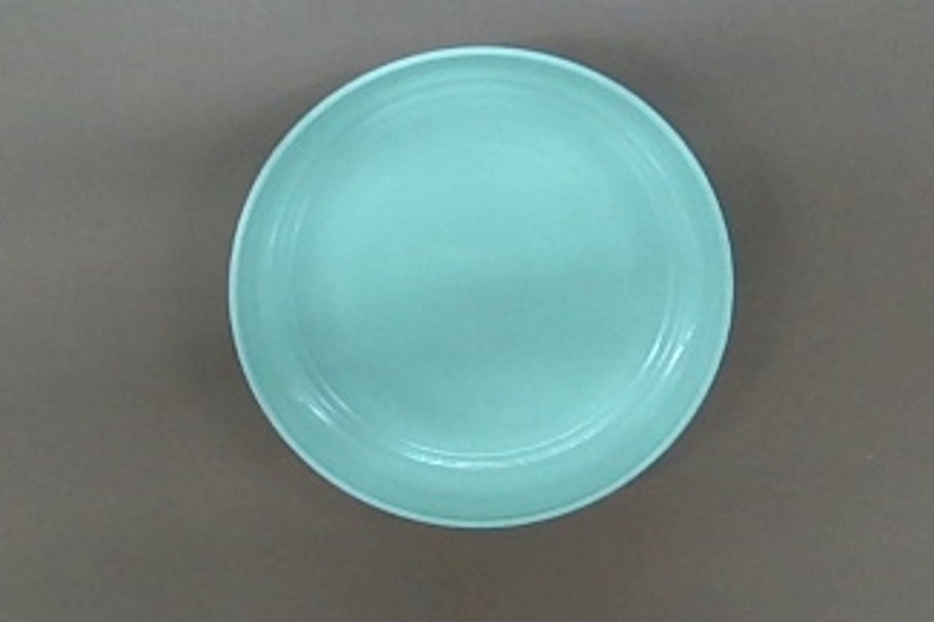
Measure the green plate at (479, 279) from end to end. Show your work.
True size ~ 19.7 cm
Edges: (230, 288), (732, 288)
Size in pixels = 732 - 230 = 502 px
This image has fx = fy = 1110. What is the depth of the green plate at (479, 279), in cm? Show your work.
Distance from the camera = focal length * true size / size in pixels = 1110 * 19.7 / 502 = 43.6 cm
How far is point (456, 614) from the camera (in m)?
0.504
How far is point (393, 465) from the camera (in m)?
0.467
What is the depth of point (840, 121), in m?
0.444
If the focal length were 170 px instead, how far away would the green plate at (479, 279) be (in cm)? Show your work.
Distance from the camera = focal length * true size / size in pixels = 170 * 19.7 / 502 = 6.7 cm
